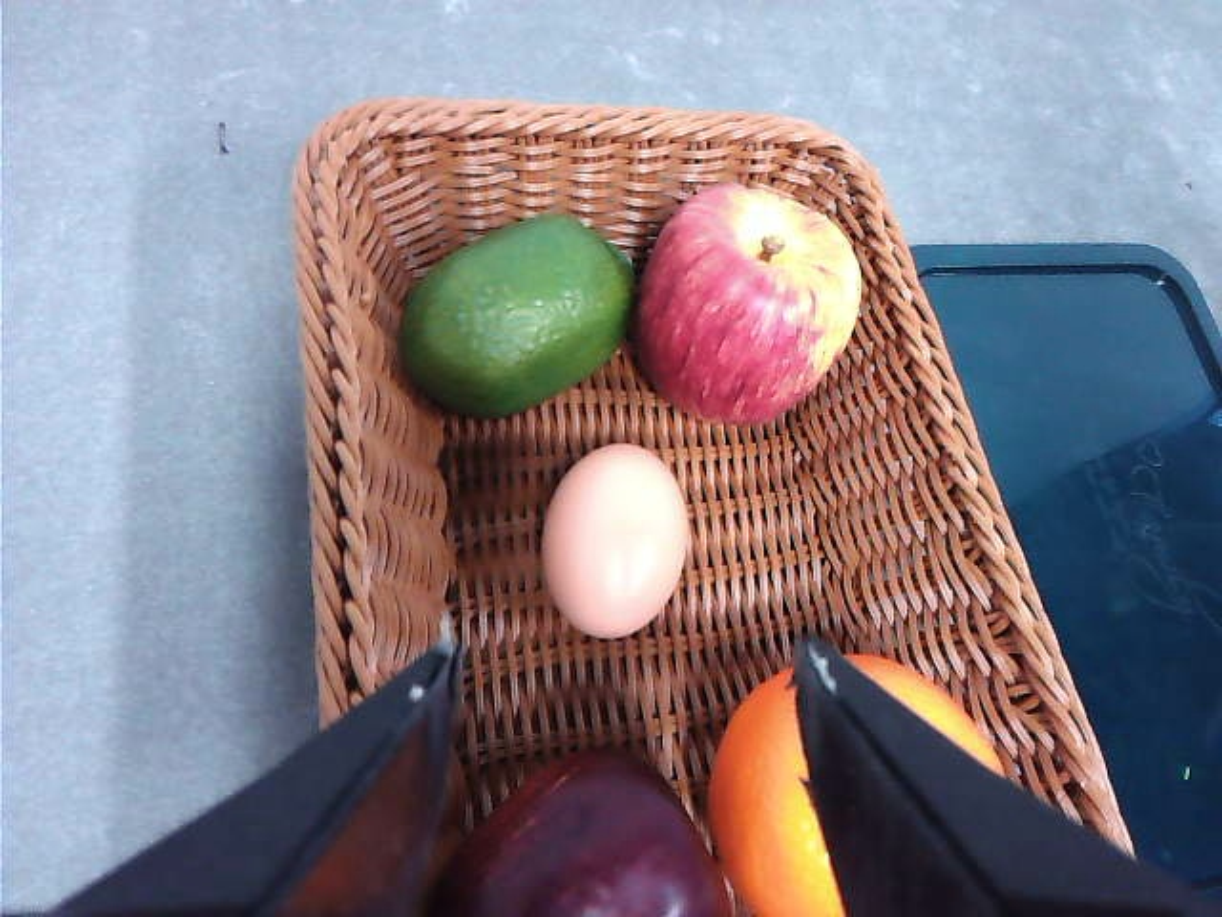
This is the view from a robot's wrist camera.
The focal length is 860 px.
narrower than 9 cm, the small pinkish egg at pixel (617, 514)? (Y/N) Y
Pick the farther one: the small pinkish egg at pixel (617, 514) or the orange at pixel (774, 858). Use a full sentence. Of the small pinkish egg at pixel (617, 514) and the orange at pixel (774, 858), the one farther from the camera is the small pinkish egg.
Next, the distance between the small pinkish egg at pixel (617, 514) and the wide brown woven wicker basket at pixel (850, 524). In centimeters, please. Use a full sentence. The wide brown woven wicker basket at pixel (850, 524) lies at a distance from the small pinkish egg at pixel (617, 514) of about 9.1 cm.
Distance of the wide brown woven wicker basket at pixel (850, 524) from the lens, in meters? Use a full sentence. The estimated depth of the wide brown woven wicker basket at pixel (850, 524) from the camera is 0.296 m.
